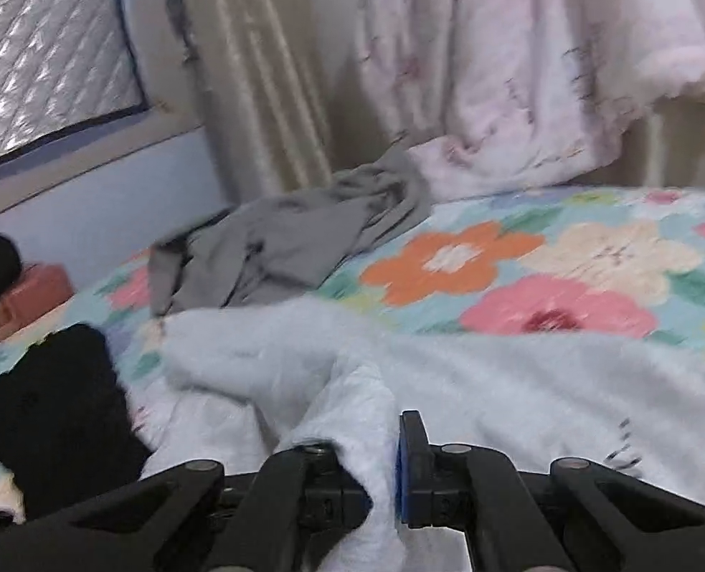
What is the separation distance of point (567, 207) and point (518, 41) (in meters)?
0.268

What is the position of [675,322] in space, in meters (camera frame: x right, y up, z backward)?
(0.245, -0.027, -0.350)

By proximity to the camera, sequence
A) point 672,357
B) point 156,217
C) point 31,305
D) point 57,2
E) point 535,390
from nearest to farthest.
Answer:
1. point 672,357
2. point 535,390
3. point 31,305
4. point 57,2
5. point 156,217

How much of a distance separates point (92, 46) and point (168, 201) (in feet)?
1.480

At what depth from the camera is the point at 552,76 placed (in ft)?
2.148

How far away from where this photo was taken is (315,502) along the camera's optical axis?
3.60 inches

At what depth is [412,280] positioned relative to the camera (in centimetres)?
53.3

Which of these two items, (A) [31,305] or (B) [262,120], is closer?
(A) [31,305]

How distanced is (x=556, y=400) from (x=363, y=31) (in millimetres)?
887

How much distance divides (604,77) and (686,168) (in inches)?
10.69

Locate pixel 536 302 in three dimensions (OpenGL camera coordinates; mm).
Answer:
(154, -13, -425)

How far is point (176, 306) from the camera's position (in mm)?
568

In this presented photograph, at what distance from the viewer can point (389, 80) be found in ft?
3.191

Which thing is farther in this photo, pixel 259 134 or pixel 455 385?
pixel 259 134

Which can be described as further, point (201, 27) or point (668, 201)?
point (201, 27)

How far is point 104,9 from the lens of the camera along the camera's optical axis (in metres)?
1.069

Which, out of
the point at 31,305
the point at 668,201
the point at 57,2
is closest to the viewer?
the point at 668,201

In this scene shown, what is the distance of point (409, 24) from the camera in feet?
2.907

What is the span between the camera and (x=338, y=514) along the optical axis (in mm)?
94

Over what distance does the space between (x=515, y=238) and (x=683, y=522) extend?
0.511 meters

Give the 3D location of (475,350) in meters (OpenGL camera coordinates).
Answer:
(0.090, -0.047, -0.383)

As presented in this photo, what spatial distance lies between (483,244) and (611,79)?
0.290 m

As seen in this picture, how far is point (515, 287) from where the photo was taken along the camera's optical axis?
0.457 meters
